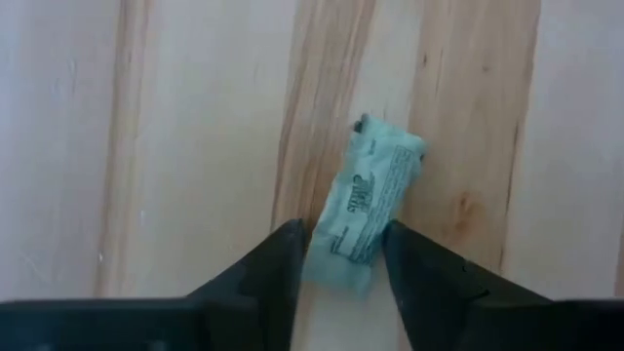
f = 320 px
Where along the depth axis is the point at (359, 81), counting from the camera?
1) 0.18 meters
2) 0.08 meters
2
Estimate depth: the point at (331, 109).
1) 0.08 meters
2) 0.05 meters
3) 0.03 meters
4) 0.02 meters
1
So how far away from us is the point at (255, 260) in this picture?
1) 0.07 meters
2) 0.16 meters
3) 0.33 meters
1
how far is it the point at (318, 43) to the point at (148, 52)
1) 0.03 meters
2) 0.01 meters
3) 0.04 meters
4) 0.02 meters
3
